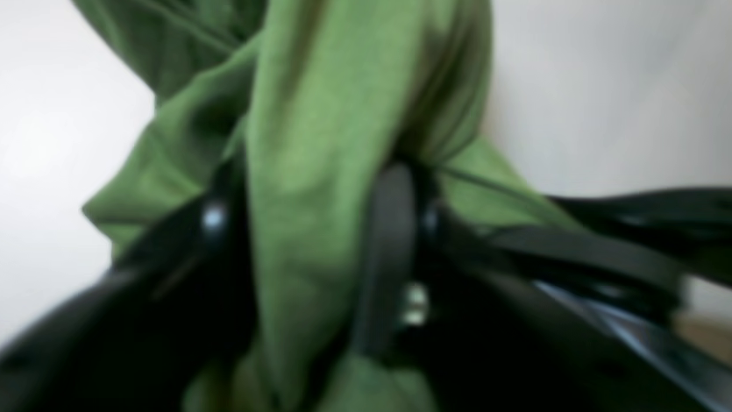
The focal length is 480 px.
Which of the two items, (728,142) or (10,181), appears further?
(728,142)

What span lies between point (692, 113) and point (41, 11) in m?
0.290

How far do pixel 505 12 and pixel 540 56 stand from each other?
0.025 metres

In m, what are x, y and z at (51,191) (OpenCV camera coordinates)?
(-0.124, -0.006, 0.175)

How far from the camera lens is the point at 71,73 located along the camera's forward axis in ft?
0.600

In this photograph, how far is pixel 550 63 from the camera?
0.738 ft

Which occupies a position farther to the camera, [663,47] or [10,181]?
[663,47]

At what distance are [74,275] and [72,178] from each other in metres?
0.039

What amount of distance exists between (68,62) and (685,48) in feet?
0.905

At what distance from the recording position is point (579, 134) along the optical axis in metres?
0.224

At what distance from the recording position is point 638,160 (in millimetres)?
227

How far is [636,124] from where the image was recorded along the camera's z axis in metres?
0.229

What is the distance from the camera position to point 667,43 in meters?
0.238

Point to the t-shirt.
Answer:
[346,69]

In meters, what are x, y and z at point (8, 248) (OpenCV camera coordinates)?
(-0.138, 0.016, 0.169)

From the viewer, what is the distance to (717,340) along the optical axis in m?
0.225

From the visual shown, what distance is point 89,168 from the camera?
0.179 m
